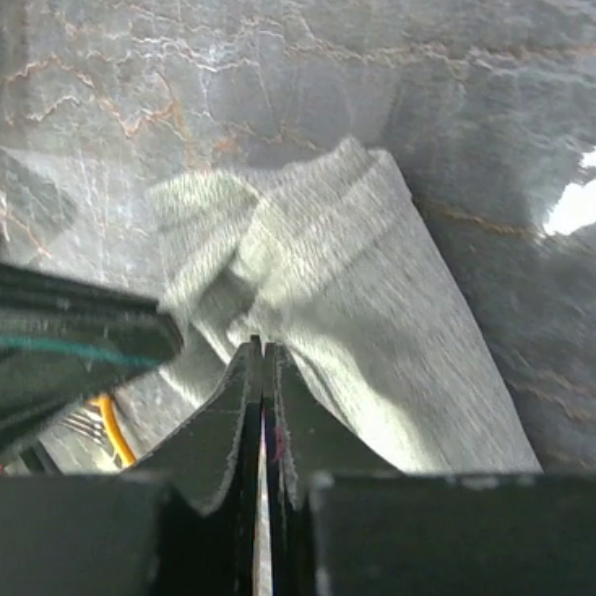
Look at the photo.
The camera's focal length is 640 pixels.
Operator: State whether the cloth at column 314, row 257 appears left or right of the gripper.
Robot: Right
Operator: How far forward along the gripper's pointing direction does the cloth sit relative to the gripper's fingertips?
Robot: Approx. 13 millimetres
